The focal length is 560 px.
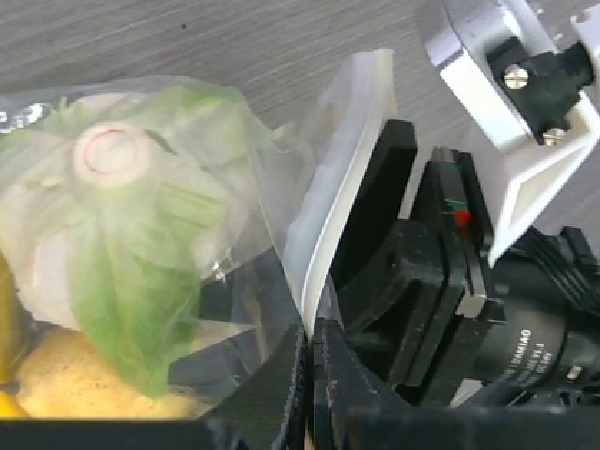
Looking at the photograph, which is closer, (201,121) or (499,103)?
(499,103)

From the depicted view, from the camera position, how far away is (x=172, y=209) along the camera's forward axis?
236mm

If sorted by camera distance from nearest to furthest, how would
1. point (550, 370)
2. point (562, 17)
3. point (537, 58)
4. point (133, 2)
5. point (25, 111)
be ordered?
1. point (537, 58)
2. point (550, 370)
3. point (25, 111)
4. point (133, 2)
5. point (562, 17)

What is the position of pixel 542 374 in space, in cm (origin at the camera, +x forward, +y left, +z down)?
(18.9, -8.4, 5.2)

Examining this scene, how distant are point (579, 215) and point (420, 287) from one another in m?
0.403

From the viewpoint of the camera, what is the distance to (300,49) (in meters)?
0.369

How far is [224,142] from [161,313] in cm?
8.0

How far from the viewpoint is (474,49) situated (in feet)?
0.463

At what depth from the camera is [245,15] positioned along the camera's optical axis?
0.353m

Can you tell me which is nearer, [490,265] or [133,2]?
[490,265]

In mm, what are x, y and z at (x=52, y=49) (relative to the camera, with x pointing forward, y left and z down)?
(305, 130, -92)

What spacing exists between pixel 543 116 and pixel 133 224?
16.0 centimetres

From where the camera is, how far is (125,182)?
23.6cm

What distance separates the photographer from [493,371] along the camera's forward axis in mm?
189

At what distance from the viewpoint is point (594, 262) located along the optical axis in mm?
191

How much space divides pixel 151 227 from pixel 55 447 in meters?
0.205

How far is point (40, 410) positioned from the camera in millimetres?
231

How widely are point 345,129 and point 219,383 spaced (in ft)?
0.344

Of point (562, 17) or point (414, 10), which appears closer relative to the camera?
point (414, 10)

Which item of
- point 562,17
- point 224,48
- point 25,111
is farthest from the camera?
point 562,17

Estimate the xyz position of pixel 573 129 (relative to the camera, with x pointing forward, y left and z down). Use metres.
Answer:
(0.144, -0.071, -0.025)

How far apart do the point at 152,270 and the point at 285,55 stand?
193mm

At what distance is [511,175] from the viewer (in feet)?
0.498
